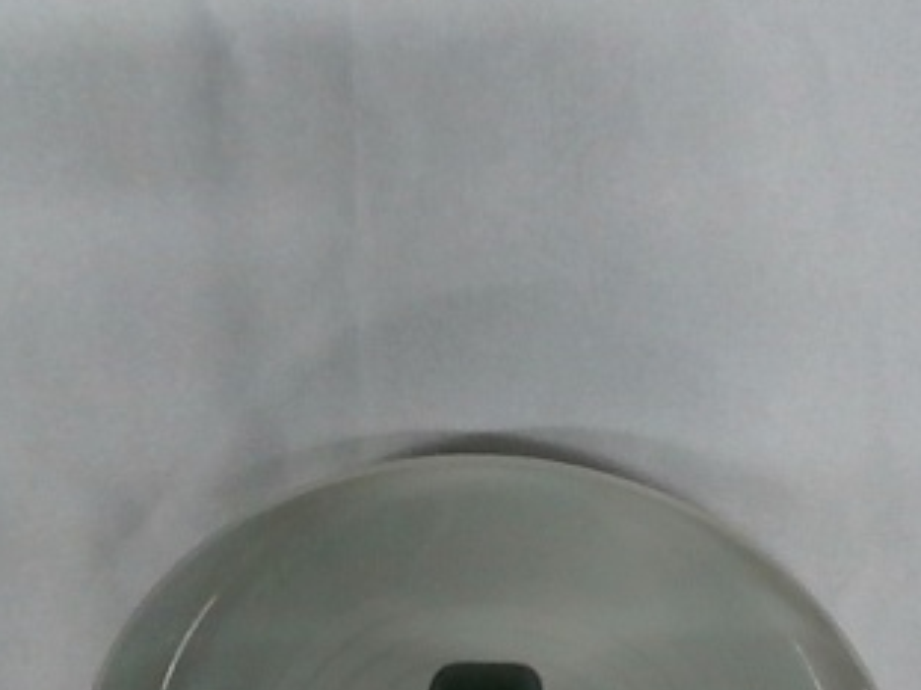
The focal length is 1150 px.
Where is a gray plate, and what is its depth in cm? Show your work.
Pixel: (262, 652)
Opposite edges: (97, 679), (864, 671)
Span in the image = √((864 − 97)² + (679 − 671)²) = 767 px
Actual span ≈ 17.1 cm
Distance = focal length × actual span / span in the image = 1150 × 17.1 / 767 = 25.6 cm
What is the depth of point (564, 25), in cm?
22.1
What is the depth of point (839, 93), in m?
0.22
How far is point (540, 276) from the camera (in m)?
0.24
